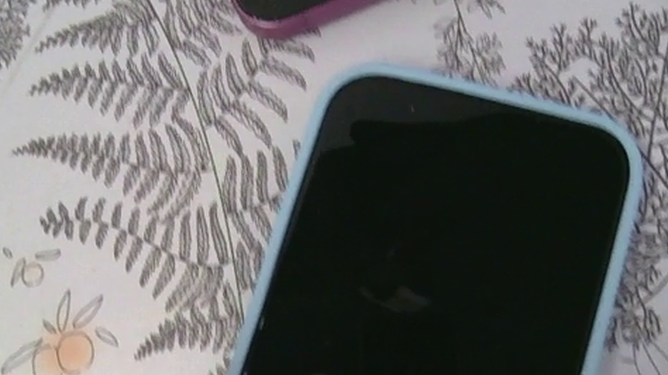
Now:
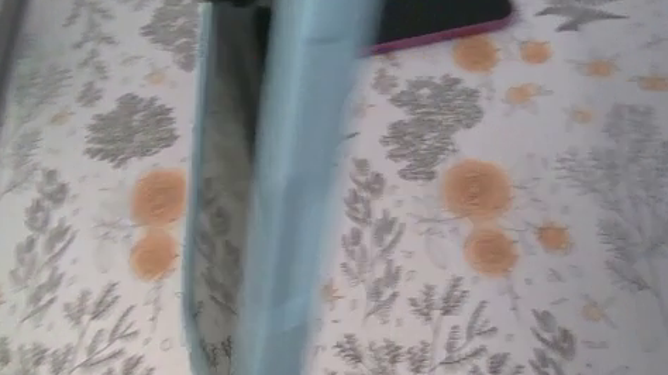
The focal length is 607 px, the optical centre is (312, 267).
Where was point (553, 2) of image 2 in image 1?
out of view
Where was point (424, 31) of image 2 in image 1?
out of view
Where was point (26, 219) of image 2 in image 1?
out of view
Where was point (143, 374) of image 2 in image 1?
out of view
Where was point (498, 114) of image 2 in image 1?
out of view
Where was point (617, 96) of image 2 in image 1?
out of view
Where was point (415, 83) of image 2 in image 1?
[549, 50]
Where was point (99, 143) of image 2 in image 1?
out of view
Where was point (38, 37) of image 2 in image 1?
out of view
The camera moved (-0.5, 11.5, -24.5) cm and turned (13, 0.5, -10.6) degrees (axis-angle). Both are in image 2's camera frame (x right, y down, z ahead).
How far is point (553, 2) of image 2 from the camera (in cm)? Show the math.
In image 1: out of view, so can't triangulate
Depth by eye ≈ 42.1 cm
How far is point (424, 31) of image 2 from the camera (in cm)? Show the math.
In image 1: out of view, so can't triangulate
Depth by eye ≈ 40.8 cm
